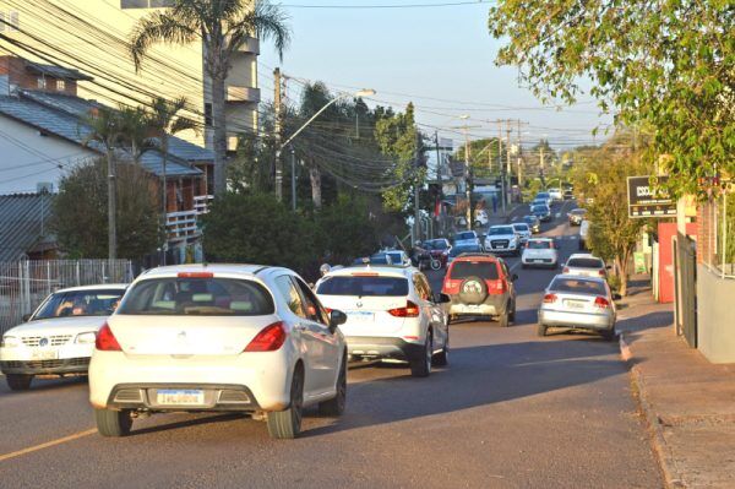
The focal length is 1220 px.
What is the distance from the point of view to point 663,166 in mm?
15023

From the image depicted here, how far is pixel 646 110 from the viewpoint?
13.2 m

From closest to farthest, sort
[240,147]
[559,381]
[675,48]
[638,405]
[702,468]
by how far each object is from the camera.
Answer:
[702,468]
[675,48]
[638,405]
[559,381]
[240,147]

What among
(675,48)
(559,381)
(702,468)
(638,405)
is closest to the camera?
(702,468)

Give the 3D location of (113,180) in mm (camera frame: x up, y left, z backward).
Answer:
(1901, 7585, -36375)

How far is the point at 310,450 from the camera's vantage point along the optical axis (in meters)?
10.7

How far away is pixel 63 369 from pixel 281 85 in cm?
4119

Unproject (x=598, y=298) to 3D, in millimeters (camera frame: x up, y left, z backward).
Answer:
(-1345, -5760, -30406)

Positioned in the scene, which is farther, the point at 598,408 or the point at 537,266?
the point at 537,266

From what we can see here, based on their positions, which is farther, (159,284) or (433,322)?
(433,322)

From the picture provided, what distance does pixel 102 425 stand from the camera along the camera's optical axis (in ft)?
36.6

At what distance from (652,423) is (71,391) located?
26.0 ft

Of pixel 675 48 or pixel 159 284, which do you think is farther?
pixel 675 48

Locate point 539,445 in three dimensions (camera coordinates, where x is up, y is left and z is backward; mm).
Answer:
(-1903, -1630, -11547)

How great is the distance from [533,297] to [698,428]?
125ft

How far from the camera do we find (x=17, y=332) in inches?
685

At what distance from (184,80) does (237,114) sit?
17.9 ft

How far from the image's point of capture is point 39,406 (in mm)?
14703

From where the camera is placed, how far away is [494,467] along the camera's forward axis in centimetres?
1020

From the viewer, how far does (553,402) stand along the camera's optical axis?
15.5 metres

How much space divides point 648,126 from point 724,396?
3.71m

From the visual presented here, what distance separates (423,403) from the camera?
14.9 m

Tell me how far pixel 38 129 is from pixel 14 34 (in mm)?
27845
